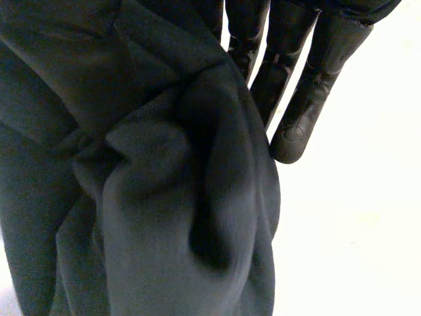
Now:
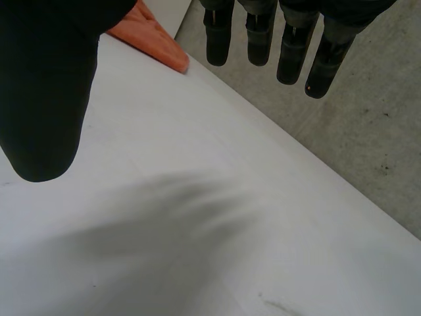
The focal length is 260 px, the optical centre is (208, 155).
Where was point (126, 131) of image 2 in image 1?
out of view
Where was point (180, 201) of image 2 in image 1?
out of view
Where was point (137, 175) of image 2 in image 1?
out of view
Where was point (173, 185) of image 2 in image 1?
out of view
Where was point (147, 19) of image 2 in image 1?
out of view
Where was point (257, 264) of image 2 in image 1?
out of view
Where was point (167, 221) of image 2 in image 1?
out of view
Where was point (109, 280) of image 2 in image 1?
out of view
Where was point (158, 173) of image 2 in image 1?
out of view
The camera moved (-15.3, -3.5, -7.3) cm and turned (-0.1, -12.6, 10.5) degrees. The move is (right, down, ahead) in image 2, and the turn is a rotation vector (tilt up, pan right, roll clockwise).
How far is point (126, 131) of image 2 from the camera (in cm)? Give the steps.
In image 1: out of view, so can't triangulate
Depth ≈ 27.1 cm
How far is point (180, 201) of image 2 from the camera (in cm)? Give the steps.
In image 1: out of view, so can't triangulate
Depth ≈ 22.7 cm
